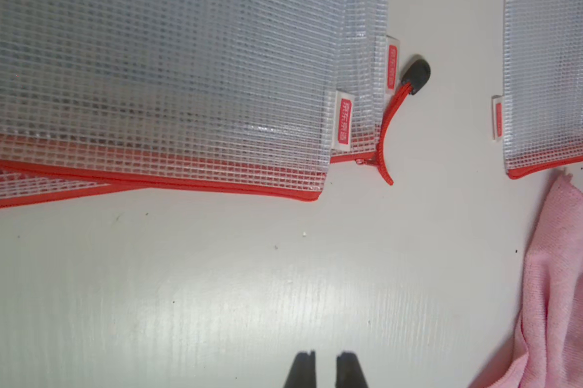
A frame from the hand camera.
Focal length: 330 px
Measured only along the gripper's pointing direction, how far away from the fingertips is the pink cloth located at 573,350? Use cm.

About 13.4 cm along the axis.

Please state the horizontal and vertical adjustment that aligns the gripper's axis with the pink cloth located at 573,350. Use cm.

Move the gripper 21.7 cm to the right and 16.5 cm down.

